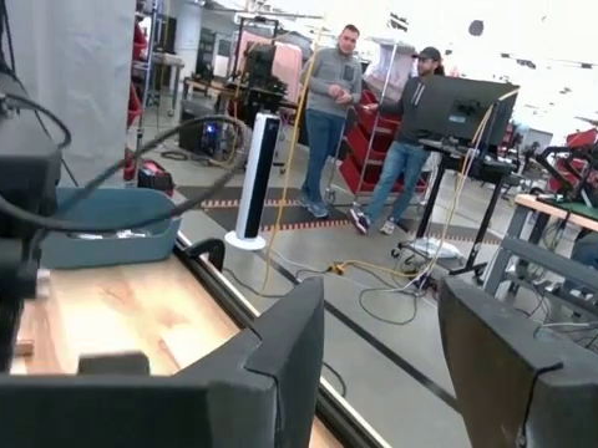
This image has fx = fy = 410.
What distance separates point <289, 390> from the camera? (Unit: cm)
Close to 6.7 cm.
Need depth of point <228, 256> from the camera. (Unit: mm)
It's about 2736 mm away.
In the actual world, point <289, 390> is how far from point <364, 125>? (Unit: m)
About 4.210 m, straight-line.
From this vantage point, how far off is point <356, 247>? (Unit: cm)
I'd say 341.7 cm.
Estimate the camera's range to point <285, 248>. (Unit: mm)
3077 mm from the camera.
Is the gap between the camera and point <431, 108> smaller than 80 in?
No.
